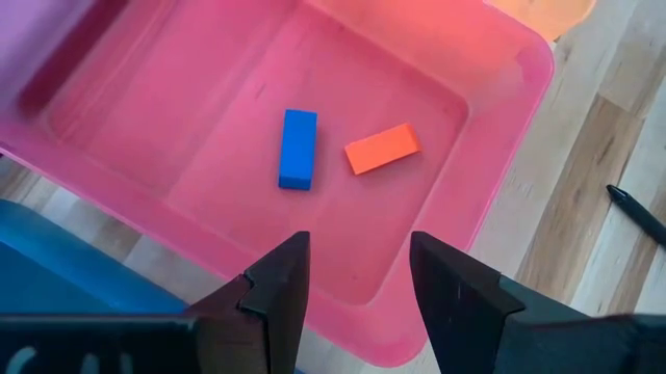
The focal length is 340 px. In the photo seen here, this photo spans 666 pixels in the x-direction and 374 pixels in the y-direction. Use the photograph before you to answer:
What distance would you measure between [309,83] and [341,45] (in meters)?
0.04

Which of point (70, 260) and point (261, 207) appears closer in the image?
point (70, 260)

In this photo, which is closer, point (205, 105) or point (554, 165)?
point (205, 105)

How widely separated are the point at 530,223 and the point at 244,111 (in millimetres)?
209

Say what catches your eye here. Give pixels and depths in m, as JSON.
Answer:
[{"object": "pink bin", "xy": [489, 156], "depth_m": 0.185}]

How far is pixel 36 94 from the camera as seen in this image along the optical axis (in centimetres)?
19.7

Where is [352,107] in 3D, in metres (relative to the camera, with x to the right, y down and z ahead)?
(0.012, -0.056, 0.228)

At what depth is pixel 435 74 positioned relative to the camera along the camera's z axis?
23.6 cm

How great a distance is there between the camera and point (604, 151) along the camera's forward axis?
0.809 feet

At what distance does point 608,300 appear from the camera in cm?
23.1

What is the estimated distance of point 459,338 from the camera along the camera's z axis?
0.07 m

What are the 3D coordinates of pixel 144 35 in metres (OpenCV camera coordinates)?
(-0.125, -0.101, 0.218)

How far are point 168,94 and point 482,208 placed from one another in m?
0.20

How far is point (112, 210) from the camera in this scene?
143 millimetres

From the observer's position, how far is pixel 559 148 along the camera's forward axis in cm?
24.3

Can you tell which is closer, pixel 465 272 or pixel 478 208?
pixel 465 272

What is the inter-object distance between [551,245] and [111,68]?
31.5 centimetres

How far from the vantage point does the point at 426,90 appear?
0.24 m
